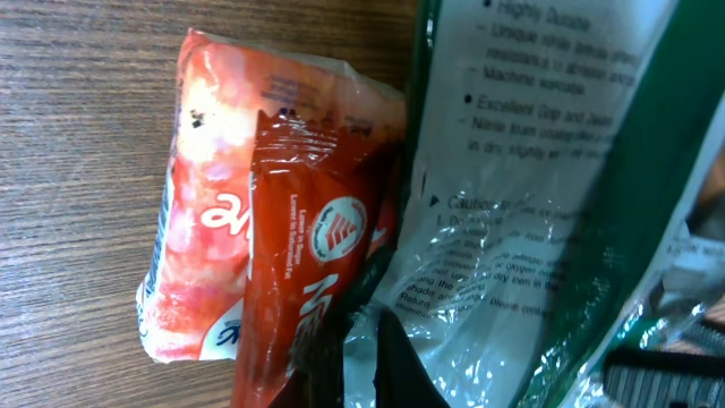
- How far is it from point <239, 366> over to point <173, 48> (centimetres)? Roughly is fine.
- About 7 centimetres.
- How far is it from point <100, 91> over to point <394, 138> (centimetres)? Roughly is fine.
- About 6 centimetres.
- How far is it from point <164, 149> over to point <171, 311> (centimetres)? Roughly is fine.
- About 4 centimetres.
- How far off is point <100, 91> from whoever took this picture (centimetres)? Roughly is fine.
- About 8 centimetres.
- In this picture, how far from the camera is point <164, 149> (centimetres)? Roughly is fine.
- About 9 centimetres.
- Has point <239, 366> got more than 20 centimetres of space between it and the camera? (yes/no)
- No.
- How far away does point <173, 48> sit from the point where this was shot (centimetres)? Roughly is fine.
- About 8 centimetres.
